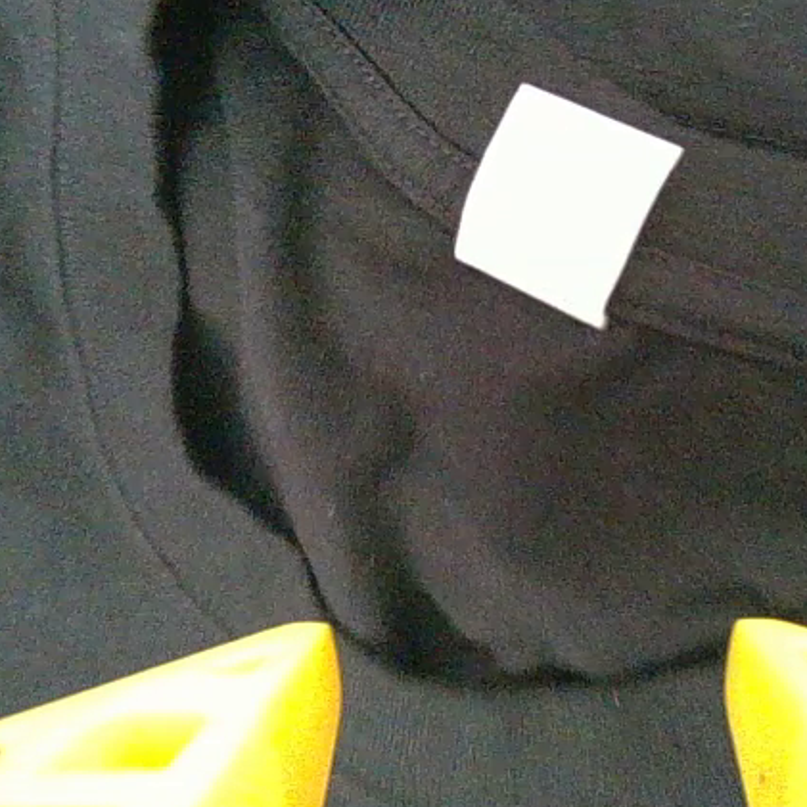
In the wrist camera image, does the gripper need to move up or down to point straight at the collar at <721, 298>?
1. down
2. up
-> 2
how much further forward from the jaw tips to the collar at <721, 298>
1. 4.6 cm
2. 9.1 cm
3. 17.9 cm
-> 1
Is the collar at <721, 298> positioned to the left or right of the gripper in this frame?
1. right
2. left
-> 1
